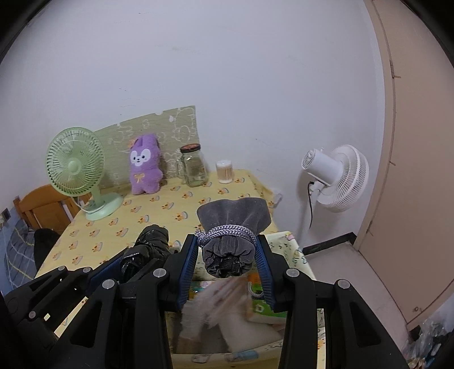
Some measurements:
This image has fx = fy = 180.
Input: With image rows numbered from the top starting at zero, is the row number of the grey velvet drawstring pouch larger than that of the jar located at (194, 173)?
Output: yes
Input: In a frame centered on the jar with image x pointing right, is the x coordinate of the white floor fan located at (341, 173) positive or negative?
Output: positive
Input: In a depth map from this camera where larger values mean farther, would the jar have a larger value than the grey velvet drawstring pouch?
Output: yes
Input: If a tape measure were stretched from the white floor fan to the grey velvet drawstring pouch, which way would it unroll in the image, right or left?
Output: left
